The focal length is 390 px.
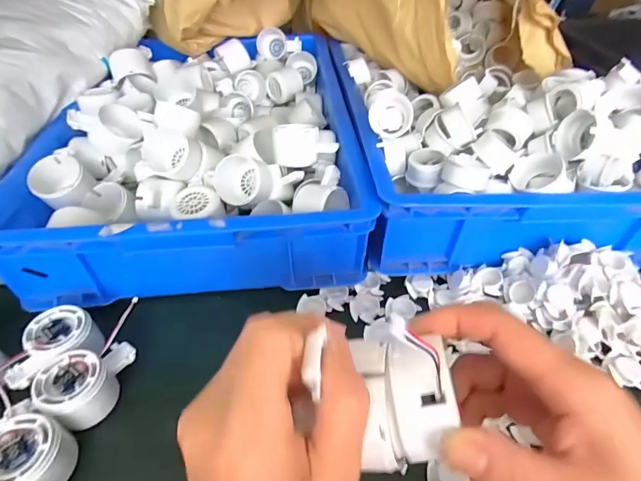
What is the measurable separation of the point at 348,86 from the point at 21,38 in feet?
1.49

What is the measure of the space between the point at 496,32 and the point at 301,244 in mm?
549

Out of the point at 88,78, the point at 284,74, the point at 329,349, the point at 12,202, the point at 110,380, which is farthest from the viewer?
the point at 284,74

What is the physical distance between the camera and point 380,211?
40.9 cm

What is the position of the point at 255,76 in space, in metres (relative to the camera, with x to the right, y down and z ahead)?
(-0.120, -0.305, 0.721)

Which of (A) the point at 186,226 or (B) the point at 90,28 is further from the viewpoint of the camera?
(B) the point at 90,28

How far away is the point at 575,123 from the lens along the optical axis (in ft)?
1.42

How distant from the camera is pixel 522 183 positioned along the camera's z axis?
17.53 inches

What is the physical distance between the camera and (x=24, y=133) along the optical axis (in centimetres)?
50.9

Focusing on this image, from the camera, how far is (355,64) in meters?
0.63

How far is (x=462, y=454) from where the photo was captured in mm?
151

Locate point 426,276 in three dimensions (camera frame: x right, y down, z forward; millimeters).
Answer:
(132, 45, 477)

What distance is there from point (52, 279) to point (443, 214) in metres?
0.44

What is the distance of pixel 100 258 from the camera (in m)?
0.42

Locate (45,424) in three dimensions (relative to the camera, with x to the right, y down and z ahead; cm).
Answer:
(-22.6, 15.1, 32.2)

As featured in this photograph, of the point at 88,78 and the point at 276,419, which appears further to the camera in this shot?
the point at 88,78

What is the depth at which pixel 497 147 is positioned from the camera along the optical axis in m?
0.44

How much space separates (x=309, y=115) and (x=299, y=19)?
48.7 centimetres

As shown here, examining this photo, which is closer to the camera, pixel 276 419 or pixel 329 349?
pixel 276 419

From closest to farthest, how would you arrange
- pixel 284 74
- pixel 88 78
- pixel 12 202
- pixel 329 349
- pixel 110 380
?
1. pixel 329 349
2. pixel 110 380
3. pixel 12 202
4. pixel 88 78
5. pixel 284 74

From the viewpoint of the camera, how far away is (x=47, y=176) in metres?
0.47

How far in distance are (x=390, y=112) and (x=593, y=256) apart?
0.30m

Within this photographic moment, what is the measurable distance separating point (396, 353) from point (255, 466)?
0.253 ft
